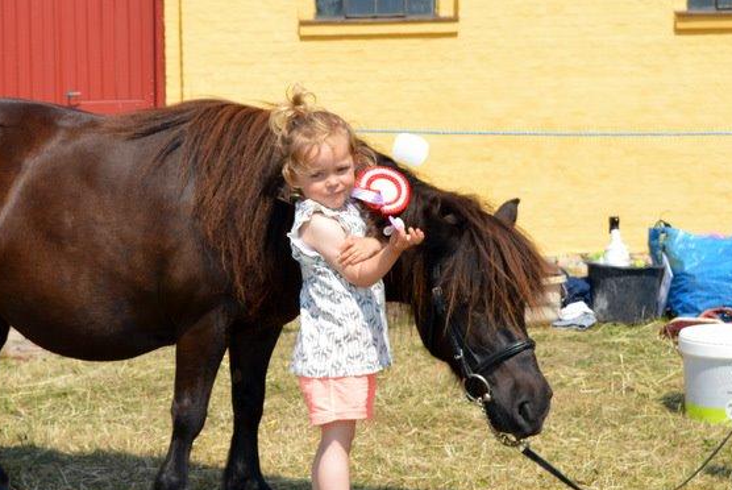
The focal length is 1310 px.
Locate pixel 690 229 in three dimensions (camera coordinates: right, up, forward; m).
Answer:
(2.87, 0.14, 11.74)

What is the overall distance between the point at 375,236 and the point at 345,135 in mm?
330

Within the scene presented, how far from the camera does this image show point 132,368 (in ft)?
24.9

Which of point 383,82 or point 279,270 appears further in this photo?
point 383,82

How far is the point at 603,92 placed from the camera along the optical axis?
11732 millimetres

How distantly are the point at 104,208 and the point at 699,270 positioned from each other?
17.9ft

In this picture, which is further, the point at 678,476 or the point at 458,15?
the point at 458,15

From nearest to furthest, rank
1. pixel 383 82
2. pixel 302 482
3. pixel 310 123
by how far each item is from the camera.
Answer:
pixel 310 123 → pixel 302 482 → pixel 383 82

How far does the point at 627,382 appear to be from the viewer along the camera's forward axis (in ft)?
23.5

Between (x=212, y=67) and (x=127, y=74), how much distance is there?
0.83 meters

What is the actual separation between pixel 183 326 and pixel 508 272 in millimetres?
1140

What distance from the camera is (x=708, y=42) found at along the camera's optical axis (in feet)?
38.6

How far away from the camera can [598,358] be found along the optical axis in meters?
7.86

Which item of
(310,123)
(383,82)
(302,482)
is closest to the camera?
(310,123)

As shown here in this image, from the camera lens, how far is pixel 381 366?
414cm

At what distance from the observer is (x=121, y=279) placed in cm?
451

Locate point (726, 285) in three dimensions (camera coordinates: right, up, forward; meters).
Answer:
(2.39, -0.27, 8.84)

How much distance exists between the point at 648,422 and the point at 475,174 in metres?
5.60

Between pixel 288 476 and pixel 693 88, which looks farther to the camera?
pixel 693 88

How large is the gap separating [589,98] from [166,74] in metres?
3.76

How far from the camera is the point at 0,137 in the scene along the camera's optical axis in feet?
15.7

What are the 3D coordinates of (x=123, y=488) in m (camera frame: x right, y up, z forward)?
(-0.95, -0.95, 5.13)

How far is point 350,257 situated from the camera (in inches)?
156
